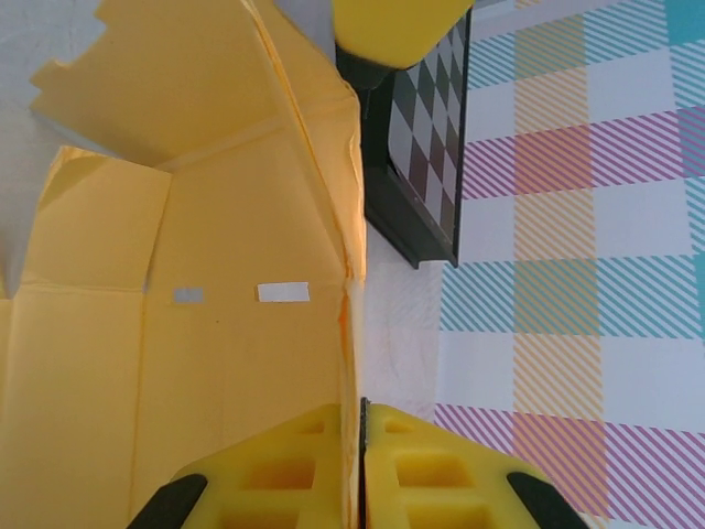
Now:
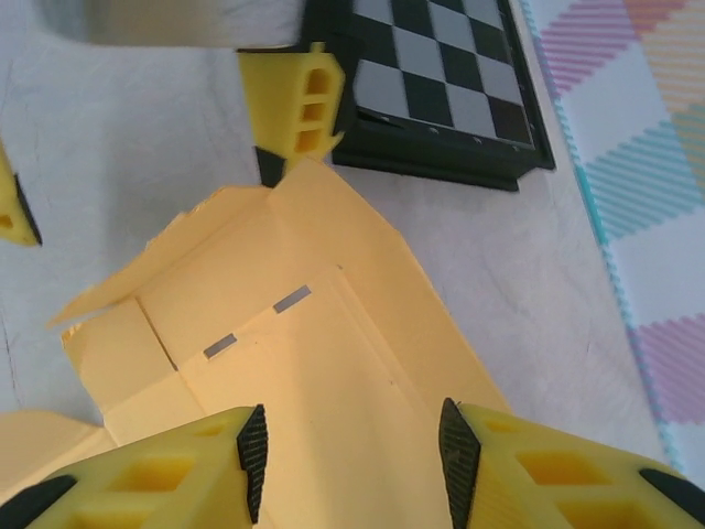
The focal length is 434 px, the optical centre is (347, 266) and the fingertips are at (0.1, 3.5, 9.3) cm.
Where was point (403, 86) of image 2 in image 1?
[411, 150]
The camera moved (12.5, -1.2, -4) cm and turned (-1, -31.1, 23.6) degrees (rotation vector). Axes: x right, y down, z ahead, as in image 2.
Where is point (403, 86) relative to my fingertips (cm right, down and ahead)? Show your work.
Same point in image 1: (411, 150)
Lens distortion: small
Without the rotation = (411, 150) rotated by (1, 31.1, -23.6) degrees = (621, 38)
Parallax in x = 621 - 403 = 218 px
Pixels from centre = 621 - 347 = 274 px
Depth = (focal length * move right - pixels from centre * move ahead) / parallax = (434 * 12.5 - 274 * (-4)) / 218 = (5425 - (-1096)) / 218 = 6521 / 218 = 29.9 cm
Right of the camera = (x - centre x) * depth / focal length = (403 - 347) * 29.9 / 434 = 3.9 cm
Down from the camera = (y - centre y) * depth / focal length = (86 - 266) * 29.9 / 434 = -12.4 cm
Offset = (right, down, depth) - fingertips = (3.9, -12.4, 29.9) - (0.1, 3.5, 9.3) = (3.8, -15.9, 20.6) cm
Between the fingers? no
